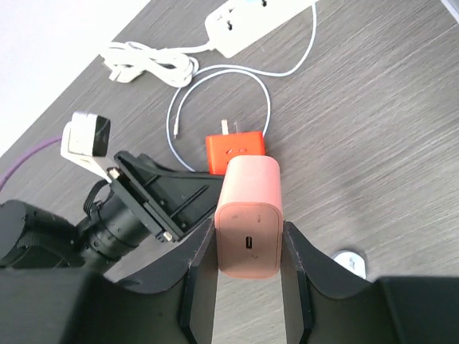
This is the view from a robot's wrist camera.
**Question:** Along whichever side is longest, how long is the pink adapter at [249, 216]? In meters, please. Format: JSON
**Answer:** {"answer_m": 0.057}

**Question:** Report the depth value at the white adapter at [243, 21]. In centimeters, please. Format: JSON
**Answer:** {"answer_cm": 38.3}

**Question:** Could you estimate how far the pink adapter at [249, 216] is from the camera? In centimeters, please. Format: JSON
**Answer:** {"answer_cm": 12.3}

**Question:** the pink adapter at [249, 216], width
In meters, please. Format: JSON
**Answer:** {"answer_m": 0.027}

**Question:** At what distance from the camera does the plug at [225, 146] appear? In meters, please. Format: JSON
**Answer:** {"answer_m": 0.319}

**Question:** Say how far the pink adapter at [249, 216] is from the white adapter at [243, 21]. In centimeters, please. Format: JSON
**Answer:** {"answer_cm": 33.9}

